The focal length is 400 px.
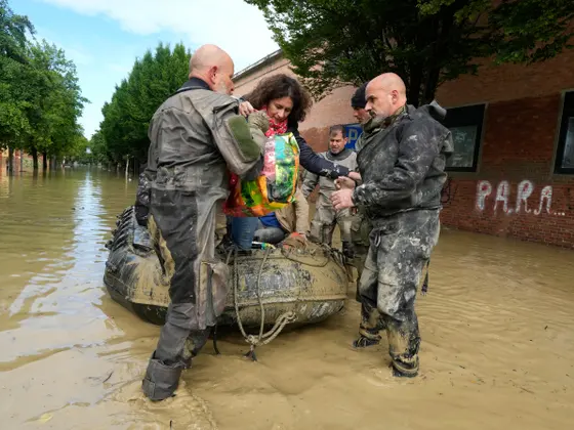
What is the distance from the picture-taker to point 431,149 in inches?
101

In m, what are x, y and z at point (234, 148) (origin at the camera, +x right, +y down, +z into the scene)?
(-0.29, -0.36, 2.15)

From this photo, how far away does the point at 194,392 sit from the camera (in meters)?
2.36

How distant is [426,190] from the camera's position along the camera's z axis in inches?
105

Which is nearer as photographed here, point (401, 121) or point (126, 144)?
point (401, 121)

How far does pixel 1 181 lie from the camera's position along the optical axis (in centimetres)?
1819

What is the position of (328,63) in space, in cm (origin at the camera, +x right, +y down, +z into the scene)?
(114, -422, 1115)

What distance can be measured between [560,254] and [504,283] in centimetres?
341

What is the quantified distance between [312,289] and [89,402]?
1.68m

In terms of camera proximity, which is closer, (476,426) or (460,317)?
(476,426)

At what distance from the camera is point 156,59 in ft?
109

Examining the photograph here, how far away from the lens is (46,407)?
2.10m

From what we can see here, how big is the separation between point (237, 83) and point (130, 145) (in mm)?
14100

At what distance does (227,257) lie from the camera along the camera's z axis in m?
2.95

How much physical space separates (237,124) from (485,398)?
7.38ft

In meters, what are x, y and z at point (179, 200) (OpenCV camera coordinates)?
(-0.60, -0.08, 2.19)

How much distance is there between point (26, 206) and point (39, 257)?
6036 millimetres

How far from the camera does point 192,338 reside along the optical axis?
2381 millimetres

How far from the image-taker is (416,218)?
8.72 feet

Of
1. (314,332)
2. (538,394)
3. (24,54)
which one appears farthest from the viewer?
(24,54)

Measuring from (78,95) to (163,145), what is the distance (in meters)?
39.6

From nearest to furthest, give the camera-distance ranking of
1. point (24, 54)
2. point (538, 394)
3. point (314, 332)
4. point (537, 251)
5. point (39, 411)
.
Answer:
point (39, 411)
point (538, 394)
point (314, 332)
point (537, 251)
point (24, 54)

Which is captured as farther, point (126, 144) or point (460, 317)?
point (126, 144)
